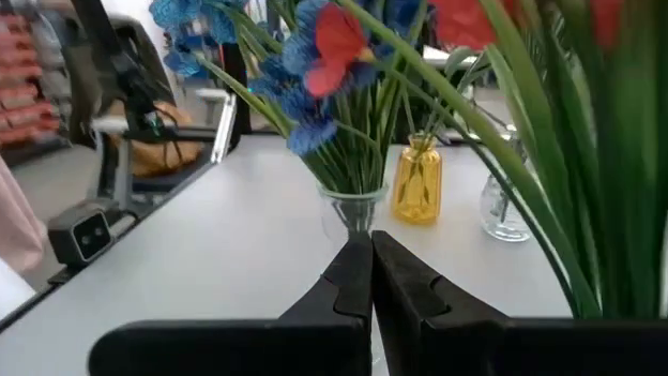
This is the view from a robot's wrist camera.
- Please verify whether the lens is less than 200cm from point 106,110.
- Yes.
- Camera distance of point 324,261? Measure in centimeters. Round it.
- Approximately 38cm.
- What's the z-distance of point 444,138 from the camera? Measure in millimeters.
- Approximately 744mm.
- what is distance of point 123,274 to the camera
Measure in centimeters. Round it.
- Approximately 36cm.
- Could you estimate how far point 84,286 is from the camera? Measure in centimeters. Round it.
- Approximately 34cm.
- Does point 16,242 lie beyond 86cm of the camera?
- Yes.
